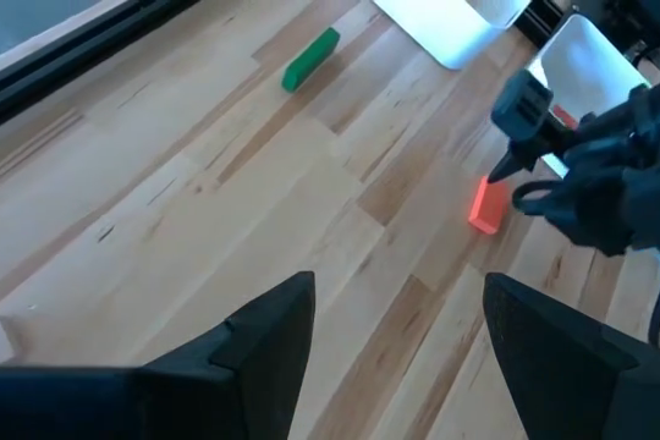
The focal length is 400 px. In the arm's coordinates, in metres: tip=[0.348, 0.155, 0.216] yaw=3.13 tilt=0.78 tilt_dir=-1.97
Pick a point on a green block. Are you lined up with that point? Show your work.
Green block: at (320, 49)
Spot straight below the gripper: (280, 345)
Offset right in the picture ~ 0.012 m
Offset up in the picture ~ 0.273 m
Picture right, in the arm's axes = (cos(yaw), sin(yaw)) = (cos(3.13), sin(3.13)) = (-1.000, 0.012)
Picture up, in the arm's axes = (-sin(yaw), cos(yaw)) = (-0.012, -1.000)
Move = offset right * picture right + offset up * picture up = 0.012 * (-1.000, 0.012) + 0.273 * (-0.012, -1.000) = (-0.015, -0.273) m
Target = tip + move = (0.348, 0.155) + (-0.015, -0.273) = (0.333, -0.118) m
Distance to move = sqrt((-0.015)**2 + (-0.273)**2) = 0.273 m
Lined up (within 0.02 m)? 0.273 >= 0.02, so no
